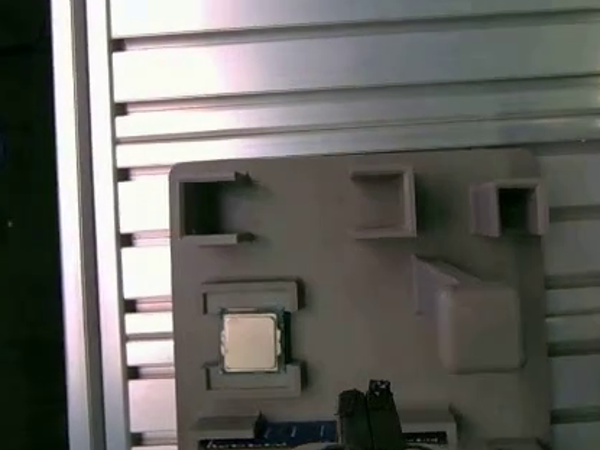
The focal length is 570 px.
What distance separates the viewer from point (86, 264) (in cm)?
35.7

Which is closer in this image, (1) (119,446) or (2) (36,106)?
(1) (119,446)

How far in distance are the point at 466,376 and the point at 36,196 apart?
1.131 meters

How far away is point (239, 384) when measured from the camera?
0.337 meters

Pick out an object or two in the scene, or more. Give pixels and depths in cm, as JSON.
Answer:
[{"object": "fixture", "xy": [362, 284], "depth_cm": 33.8}, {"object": "cpu", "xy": [249, 342], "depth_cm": 33.1}]

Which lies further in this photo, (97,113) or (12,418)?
(12,418)

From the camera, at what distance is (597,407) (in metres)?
0.339

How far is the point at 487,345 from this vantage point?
196 mm

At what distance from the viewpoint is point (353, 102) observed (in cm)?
34.2

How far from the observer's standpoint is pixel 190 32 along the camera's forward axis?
34.8 centimetres

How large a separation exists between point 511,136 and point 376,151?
8.2cm

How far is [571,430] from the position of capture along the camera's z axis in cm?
33.8

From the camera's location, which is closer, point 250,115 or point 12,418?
point 250,115

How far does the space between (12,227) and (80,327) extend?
1.015 m

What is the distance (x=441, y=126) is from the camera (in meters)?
0.338

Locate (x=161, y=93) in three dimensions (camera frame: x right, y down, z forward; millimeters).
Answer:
(-85, -81, 350)

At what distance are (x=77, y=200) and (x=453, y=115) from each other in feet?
0.767

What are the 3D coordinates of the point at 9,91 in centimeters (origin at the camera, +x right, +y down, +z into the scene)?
(-62.4, -28.7, 124.4)
